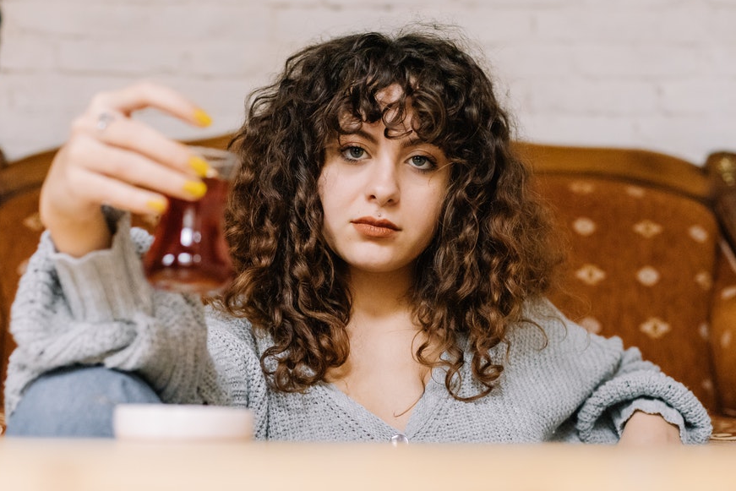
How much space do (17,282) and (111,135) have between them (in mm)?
1131

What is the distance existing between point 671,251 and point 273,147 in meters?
0.96

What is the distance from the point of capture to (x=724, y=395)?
63.9 inches

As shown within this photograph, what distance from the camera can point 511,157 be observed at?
1320 millimetres

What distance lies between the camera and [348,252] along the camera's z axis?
113cm

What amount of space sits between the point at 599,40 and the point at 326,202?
1.04 m

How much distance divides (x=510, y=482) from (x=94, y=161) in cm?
41

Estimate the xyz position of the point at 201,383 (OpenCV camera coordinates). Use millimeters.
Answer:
(-176, 146, 841)

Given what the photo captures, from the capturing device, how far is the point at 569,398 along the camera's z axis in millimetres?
1221

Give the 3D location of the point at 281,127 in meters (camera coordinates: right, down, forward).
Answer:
(-0.14, -0.19, 1.27)

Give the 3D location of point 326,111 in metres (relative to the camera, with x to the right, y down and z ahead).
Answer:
(-0.06, -0.20, 1.17)

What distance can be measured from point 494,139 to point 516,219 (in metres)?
0.13

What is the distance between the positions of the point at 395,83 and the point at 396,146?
103 mm

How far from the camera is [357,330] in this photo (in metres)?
1.23

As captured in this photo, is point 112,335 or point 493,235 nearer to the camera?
point 112,335

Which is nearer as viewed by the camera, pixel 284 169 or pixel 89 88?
pixel 284 169

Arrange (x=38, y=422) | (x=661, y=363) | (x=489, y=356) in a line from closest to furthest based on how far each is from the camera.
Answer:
(x=38, y=422) < (x=489, y=356) < (x=661, y=363)

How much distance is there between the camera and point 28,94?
6.01ft

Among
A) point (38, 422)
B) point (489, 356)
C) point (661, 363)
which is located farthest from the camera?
point (661, 363)

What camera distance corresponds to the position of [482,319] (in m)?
1.24

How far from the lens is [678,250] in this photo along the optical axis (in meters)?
1.74

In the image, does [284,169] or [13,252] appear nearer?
[284,169]

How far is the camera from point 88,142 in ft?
2.11
